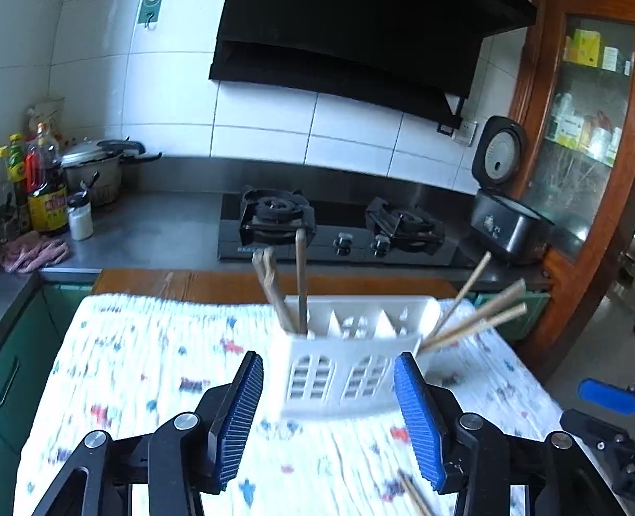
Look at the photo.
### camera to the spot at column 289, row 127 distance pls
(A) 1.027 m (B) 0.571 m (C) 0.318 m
A

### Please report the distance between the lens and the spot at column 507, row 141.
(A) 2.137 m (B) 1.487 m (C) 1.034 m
C

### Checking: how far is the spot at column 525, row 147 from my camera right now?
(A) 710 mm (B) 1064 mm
B

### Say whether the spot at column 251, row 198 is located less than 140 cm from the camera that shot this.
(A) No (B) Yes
B

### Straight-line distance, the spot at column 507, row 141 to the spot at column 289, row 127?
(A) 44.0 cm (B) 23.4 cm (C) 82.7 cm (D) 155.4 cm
C

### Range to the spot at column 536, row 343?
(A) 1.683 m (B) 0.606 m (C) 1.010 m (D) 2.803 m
C

